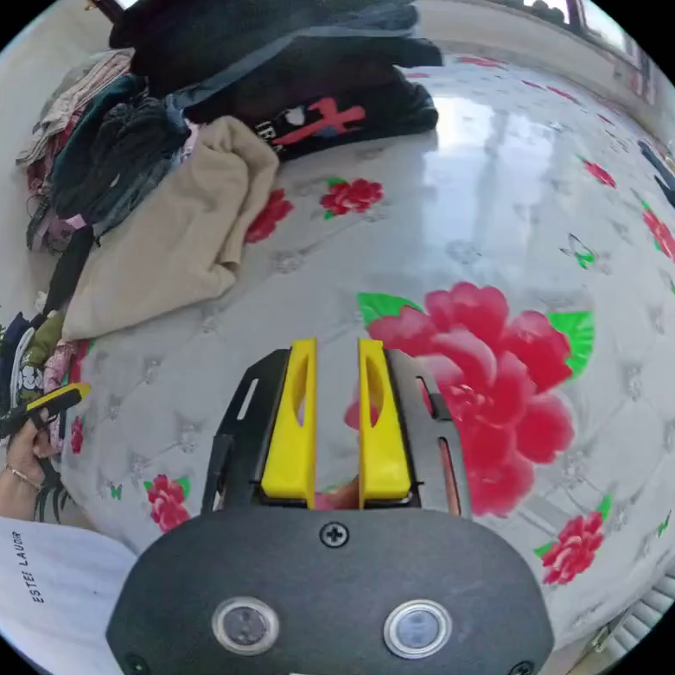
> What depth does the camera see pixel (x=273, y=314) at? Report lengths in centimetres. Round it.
Roughly 28 centimetres from the viewpoint.
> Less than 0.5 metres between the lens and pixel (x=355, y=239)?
yes
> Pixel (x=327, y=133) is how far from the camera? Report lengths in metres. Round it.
The depth is 0.35 metres.
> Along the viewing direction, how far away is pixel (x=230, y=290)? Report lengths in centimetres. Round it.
31 centimetres, roughly.
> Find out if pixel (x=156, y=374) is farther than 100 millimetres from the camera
yes
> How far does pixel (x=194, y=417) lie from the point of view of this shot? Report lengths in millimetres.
Maybe 256 millimetres.
